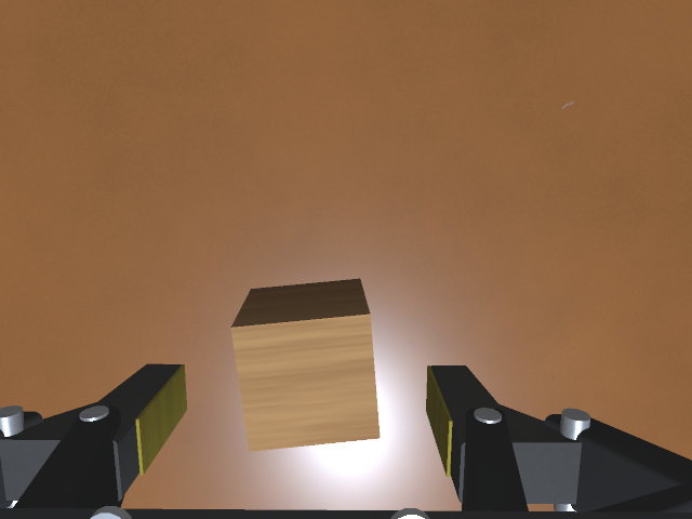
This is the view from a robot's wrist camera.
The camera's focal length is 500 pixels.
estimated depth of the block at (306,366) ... 4.6 inches
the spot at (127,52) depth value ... 5.1 inches
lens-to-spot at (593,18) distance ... 5.3 inches
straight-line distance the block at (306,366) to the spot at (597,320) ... 3.7 inches
